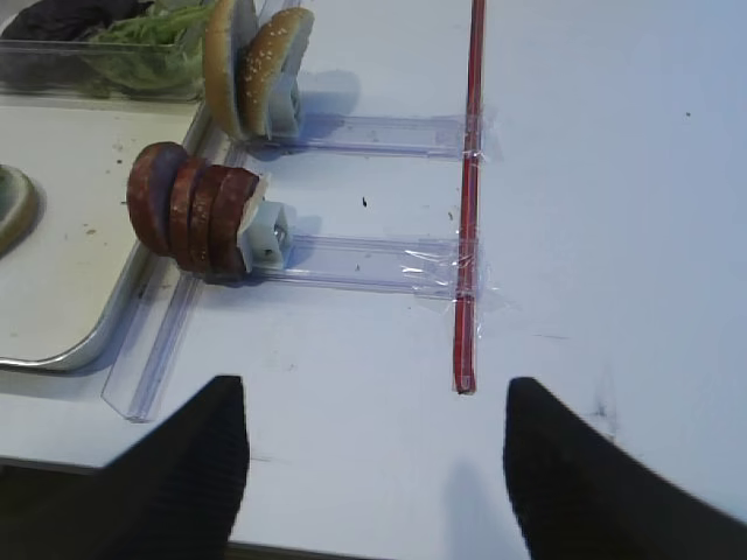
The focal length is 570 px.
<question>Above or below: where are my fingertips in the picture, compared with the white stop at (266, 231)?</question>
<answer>In the picture, the fingertips are below the white stop at (266, 231).</answer>
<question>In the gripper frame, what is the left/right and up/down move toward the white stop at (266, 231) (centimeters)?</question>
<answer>To center the white stop at (266, 231) on the tool axis, the gripper moves 6.0 cm to the left and 2.6 cm down.</answer>
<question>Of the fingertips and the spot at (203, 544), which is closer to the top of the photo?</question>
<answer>The fingertips are closer to the top edge than the spot at (203, 544).</answer>
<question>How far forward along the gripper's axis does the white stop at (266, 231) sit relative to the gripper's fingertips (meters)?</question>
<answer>The gripper's remaining advance to be level with the white stop at (266, 231) is 0.201 m.</answer>
